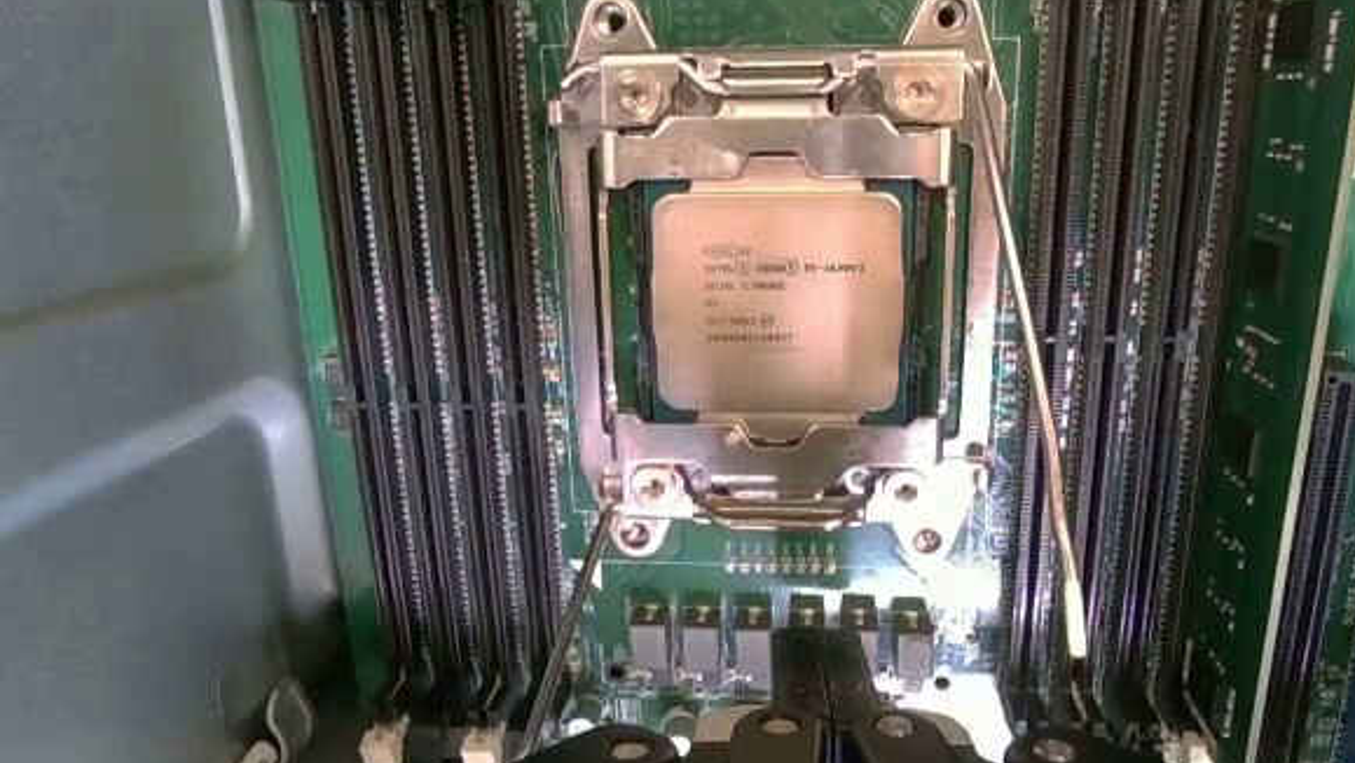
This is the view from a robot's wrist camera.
How about the cpu, does it exceed 0.9 inches across?
Answer:
yes
Between the cpu located at (x=778, y=303) and the green card located at (x=1276, y=340), what's the distance, in inches?
Answer:
3 inches
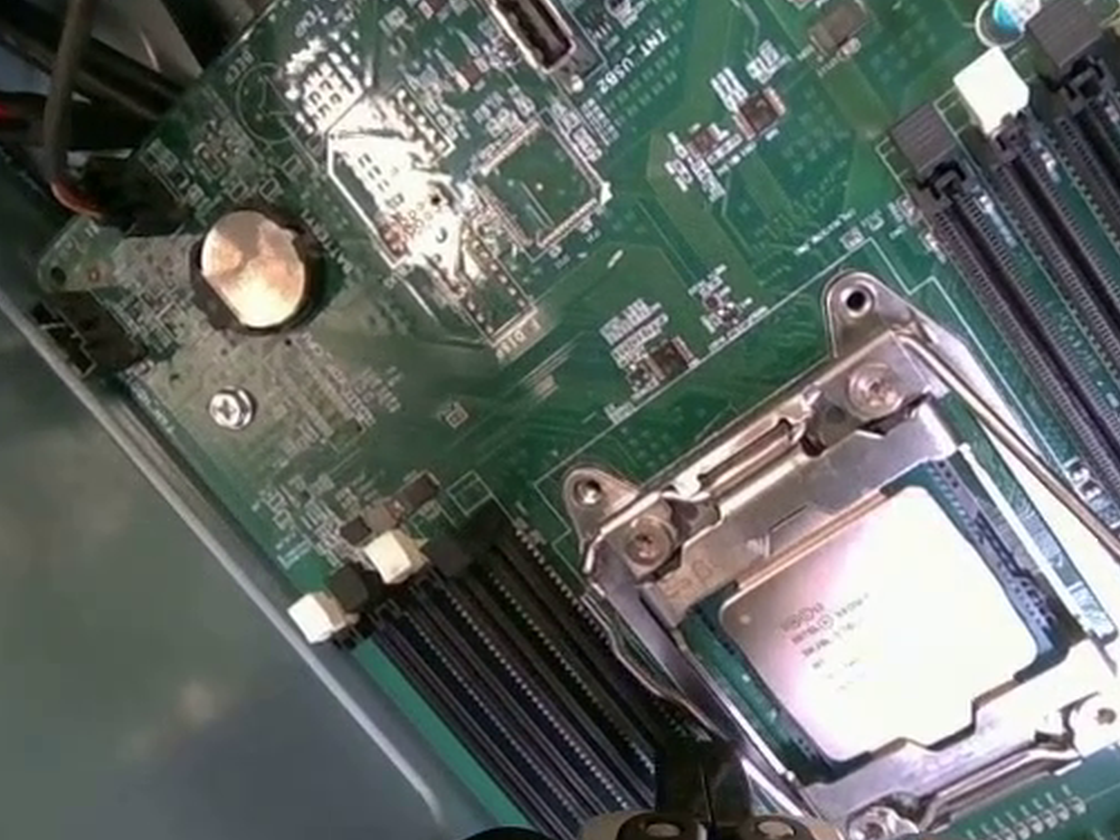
Between the cpu located at (x=902, y=622) and the round coin battery located at (x=255, y=269), what's the distance, in inches?
Answer:
5 inches
